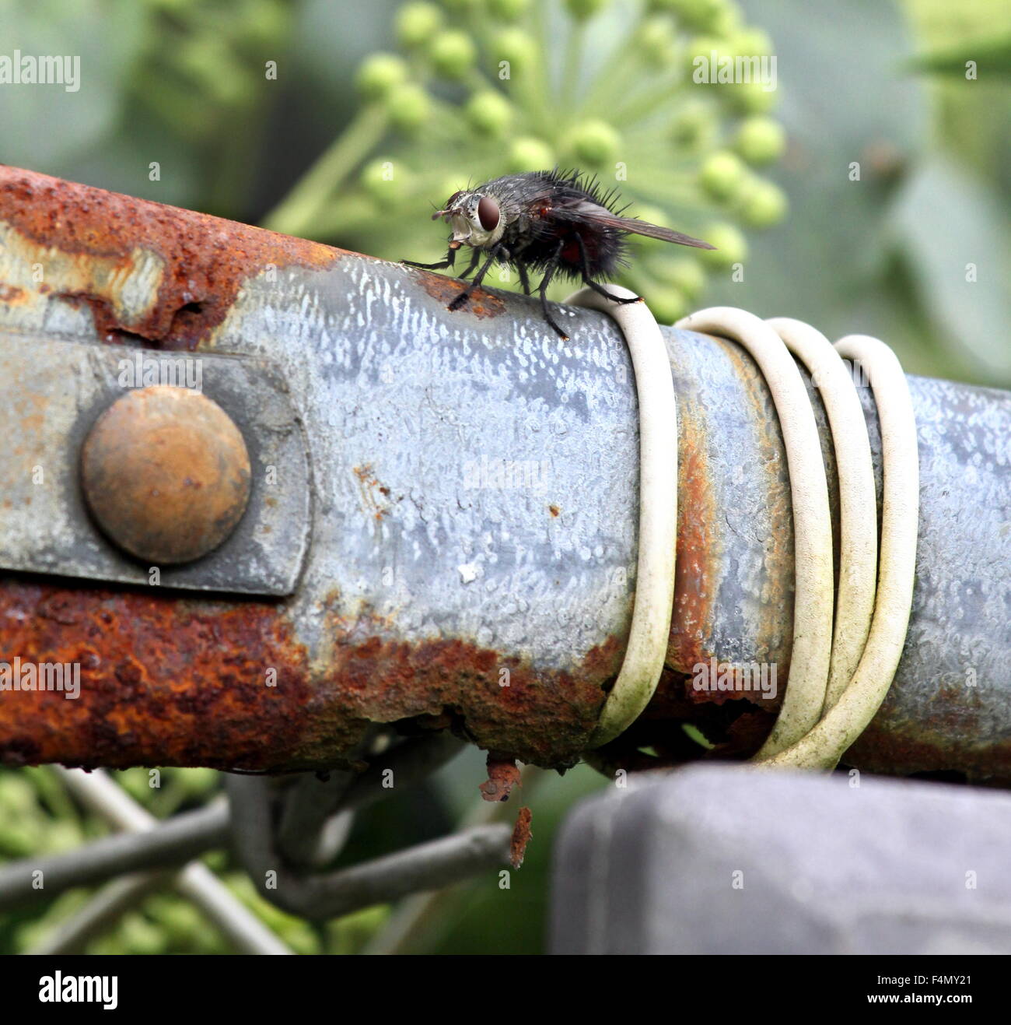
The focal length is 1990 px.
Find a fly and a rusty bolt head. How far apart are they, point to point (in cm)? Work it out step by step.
Fly: pixel (545, 233), depth ≈ 9.8 cm
Rusty bolt head: pixel (165, 474), depth ≈ 7.6 cm
Offset in the image plane ≈ 1.9 cm
Depth offset = 9.8 - 7.6 = 2.2 cm
Straight-line distance = √(offset in the image plane² + depth offset²) = √(1.9² + 2.2²) = 2.9 cm
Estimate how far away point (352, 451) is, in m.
0.082
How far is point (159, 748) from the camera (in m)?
0.078
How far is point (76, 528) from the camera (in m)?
0.076
